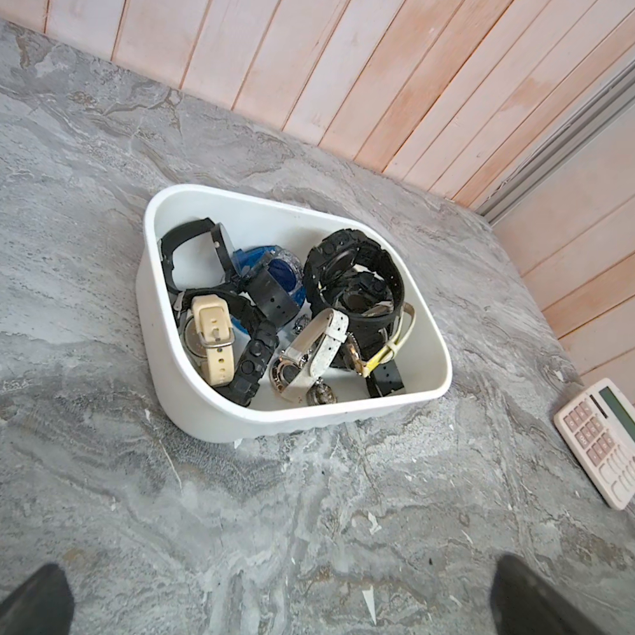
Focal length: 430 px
Question: you need to point at the storage box located at x=259, y=222 - up or down in your camera picture?
Answer: Up

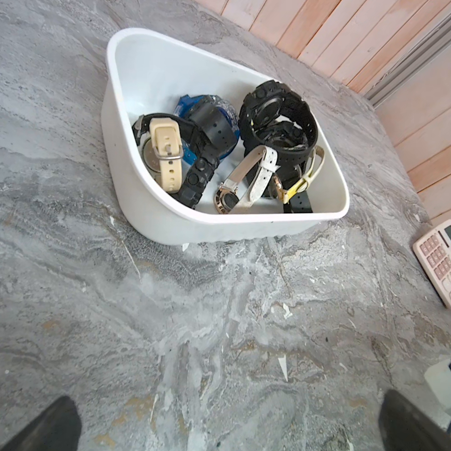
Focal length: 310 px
Question: you need to point at the beige strap located at x=162, y=127 - up or down in your camera picture?
Answer: Up

